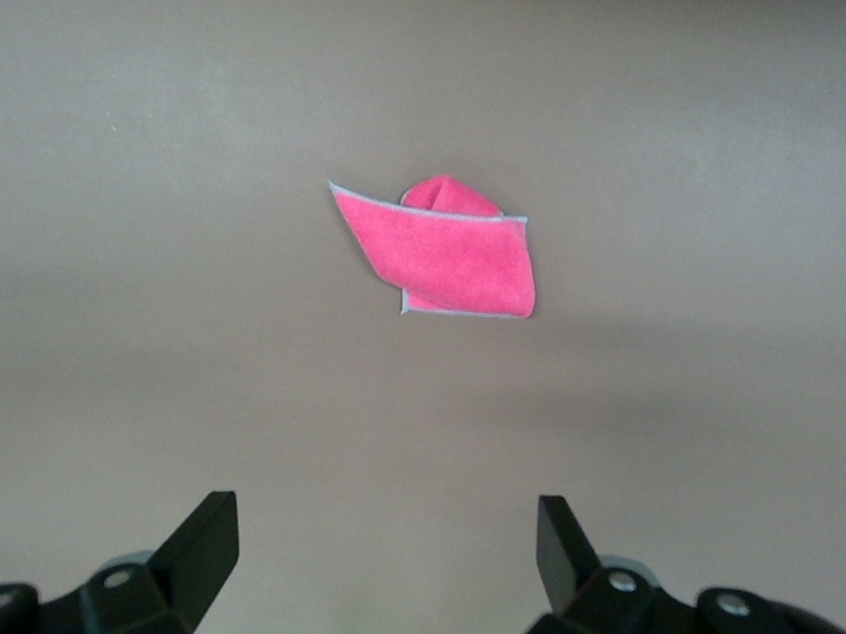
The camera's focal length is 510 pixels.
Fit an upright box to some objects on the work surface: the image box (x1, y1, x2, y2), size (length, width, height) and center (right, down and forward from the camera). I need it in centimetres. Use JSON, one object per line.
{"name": "pink cloth", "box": [330, 176, 535, 317], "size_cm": [20.6, 13.6, 3.7], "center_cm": [1.3, -6.9, 51.6]}

